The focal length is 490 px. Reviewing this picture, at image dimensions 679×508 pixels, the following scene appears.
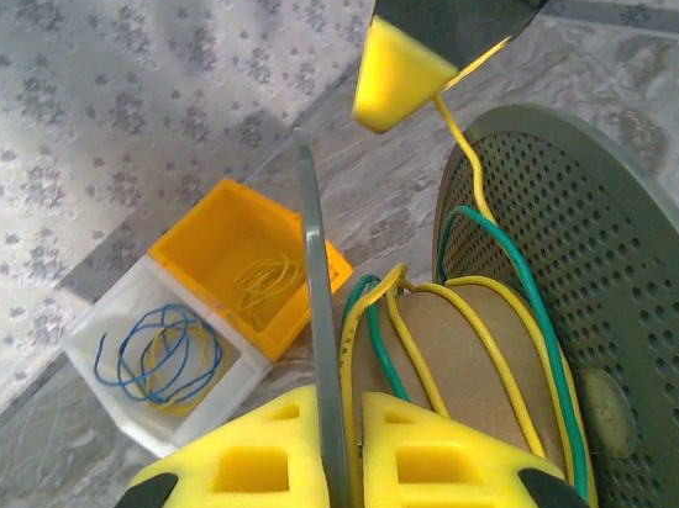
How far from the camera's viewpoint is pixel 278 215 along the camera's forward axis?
0.492 metres

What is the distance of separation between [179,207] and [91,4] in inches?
9.82

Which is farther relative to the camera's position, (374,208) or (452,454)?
(374,208)

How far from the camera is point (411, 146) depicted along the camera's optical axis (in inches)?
23.54

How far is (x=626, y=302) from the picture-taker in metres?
0.118

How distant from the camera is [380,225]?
544 millimetres

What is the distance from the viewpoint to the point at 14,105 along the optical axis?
441 millimetres

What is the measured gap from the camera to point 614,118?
1.735 feet

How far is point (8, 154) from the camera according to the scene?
45.4 centimetres

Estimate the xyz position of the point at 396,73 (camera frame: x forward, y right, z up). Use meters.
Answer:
(0.169, 0.020, 0.064)

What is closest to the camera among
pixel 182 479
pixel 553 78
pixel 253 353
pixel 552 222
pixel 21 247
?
pixel 182 479

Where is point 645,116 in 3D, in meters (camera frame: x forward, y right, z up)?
(0.518, 0.332, 0.150)

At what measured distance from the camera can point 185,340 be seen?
520 millimetres

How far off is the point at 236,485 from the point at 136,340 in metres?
0.488

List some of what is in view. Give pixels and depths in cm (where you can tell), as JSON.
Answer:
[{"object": "yellow cable", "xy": [384, 279]}, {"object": "spool", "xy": [604, 301], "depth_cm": 12.5}, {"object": "white bin", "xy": [98, 324], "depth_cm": 49.2}]

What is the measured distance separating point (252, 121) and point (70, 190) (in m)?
0.246

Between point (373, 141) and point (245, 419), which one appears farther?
point (373, 141)

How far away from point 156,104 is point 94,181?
11.0 centimetres
